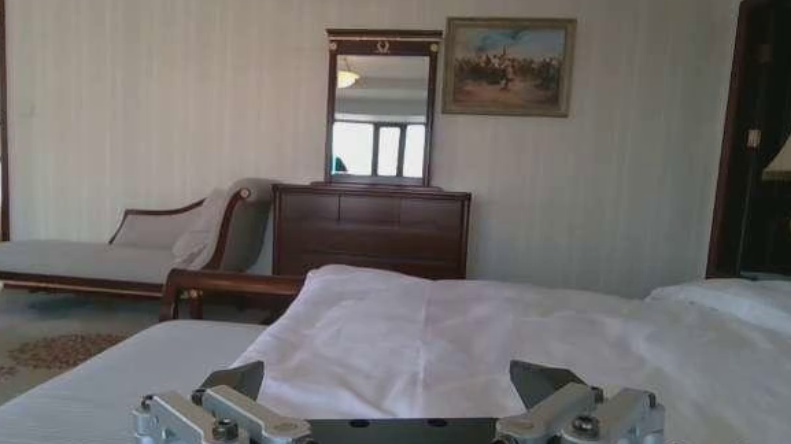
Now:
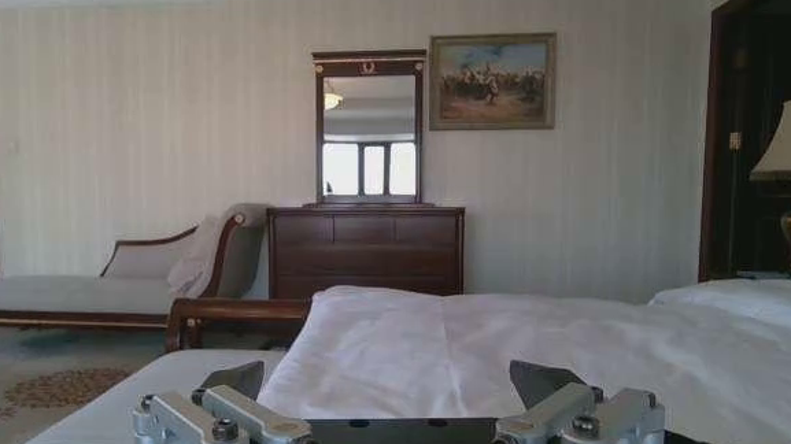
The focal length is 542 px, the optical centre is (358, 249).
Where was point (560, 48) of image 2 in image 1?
[578, 35]
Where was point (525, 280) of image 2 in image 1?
[529, 269]
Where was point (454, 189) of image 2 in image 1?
[463, 174]
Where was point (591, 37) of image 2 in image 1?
[612, 25]
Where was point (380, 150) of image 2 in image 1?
[392, 130]
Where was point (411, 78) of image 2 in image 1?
[426, 60]
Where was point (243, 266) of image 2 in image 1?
[247, 241]
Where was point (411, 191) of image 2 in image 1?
[420, 174]
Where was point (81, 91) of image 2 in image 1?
[96, 58]
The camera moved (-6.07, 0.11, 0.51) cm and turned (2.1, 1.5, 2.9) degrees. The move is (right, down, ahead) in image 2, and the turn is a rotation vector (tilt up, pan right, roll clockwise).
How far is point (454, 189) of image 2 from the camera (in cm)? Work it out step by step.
In image 1: (463, 174)
Lens distortion: small
Without the rotation = (463, 174) rotated by (-2.1, -1.5, -2.9) degrees = (445, 190)
Disparity in x = 445 - 454 = -9 px, too small to triangulate
Estimated depth ~ 351.9 cm
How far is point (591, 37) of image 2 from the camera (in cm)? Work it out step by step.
In image 1: (612, 25)
Lens distortion: small
Without the rotation = (612, 25) rotated by (-2.1, -1.5, -2.9) degrees = (581, 39)
Disparity in x = 581 - 591 = -10 px
Pixels from centre = 581 - 358 = 223 px
Depth = (focal length * move right - pixels from centre * move ahead) / disparity = (542 * (-6.07) - 223 * 0.51) / (-10) = (-3289.94 - 113.73) / (-10) = -3403.67 / (-10) = 340.4 cm
